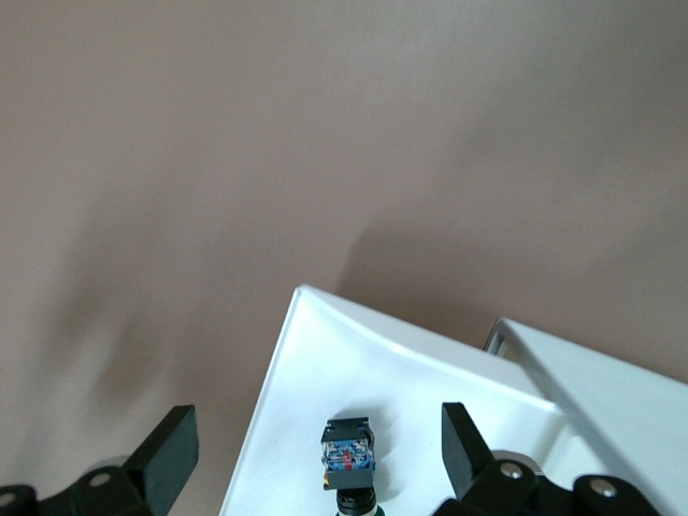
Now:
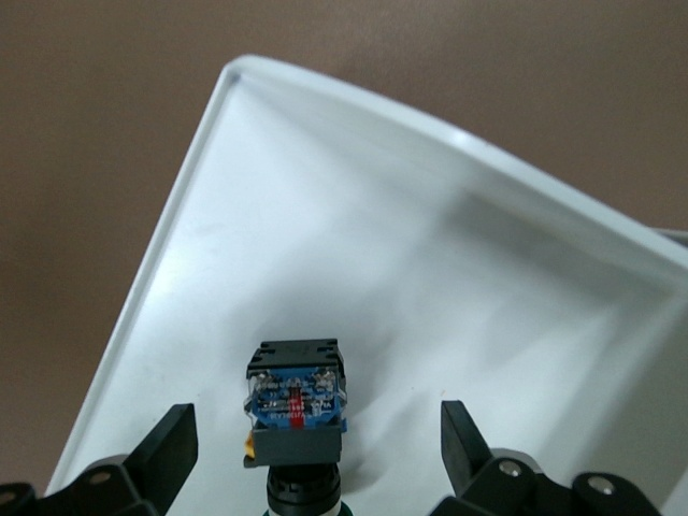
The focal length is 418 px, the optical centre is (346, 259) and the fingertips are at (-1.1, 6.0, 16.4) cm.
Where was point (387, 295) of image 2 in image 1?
[392, 394]
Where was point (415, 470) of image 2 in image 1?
[422, 487]
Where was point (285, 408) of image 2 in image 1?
[341, 460]
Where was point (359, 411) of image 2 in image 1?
[384, 455]
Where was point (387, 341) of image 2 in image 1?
[396, 417]
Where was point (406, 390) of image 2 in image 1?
[411, 443]
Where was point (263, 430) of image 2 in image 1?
[332, 471]
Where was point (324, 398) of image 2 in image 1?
[360, 455]
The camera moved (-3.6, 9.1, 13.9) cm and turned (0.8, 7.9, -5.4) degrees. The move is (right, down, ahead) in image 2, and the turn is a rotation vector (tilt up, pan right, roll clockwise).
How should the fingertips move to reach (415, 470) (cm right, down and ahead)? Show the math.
In image 1: (422, 487)
Lens distortion: small
Without the rotation = (422, 487) rotated by (-0.8, -7.9, 5.4) degrees = (342, 495)
Disparity in x = 342 - 415 = -73 px
Pixels from centre = 342 - 346 = -4 px
Depth = (focal length * move right - pixels from centre * move ahead) / disparity = (418 * (-3.6) - (-4) * 13.9) / (-73) = (-1504.8 - (-55.6)) / (-73) = -1449.2 / (-73) = 19.9 cm
Right of the camera = (x - centre x) * depth / focal length = (415 - 346) * 19.9 / 418 = 3.3 cm
Down from the camera = (y - centre y) * depth / focal length = (470 - 259) * 19.9 / 418 = 10.0 cm
From the fingertips = (right, down, depth) - fingertips = (3.3, 10.0, 19.9) - (-1.1, 6.0, 16.4) = (4.4, 4.0, 3.5) cm
Between the fingers? no
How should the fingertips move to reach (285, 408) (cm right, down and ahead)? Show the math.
In image 1: (341, 460)
Lens distortion: small
Without the rotation = (341, 460) rotated by (-0.8, -7.9, 5.4) degrees = (263, 466)
Disparity in y = 466 - 408 = 58 px
Pixels from centre = 466 - 259 = 207 px
Depth = (focal length * move down - pixels from centre * move ahead) / disparity = (418 * 9.1 - 207 * 13.9) / 58 = (3803.8 - 2877.3) / 58 = 926.5 / 58 = 16.0 cm
Right of the camera = (x - centre x) * depth / focal length = (285 - 346) * 16.0 / 418 = -2.3 cm
Down from the camera = (y - centre y) * depth / focal length = (408 - 259) * 16.0 / 418 = 5.7 cm
From the fingertips = (right, down, depth) - fingertips = (-2.3, 5.7, 16.0) - (-1.1, 6.0, 16.4) = (-1.2, -0.3, -0.4) cm
Between the fingers? yes
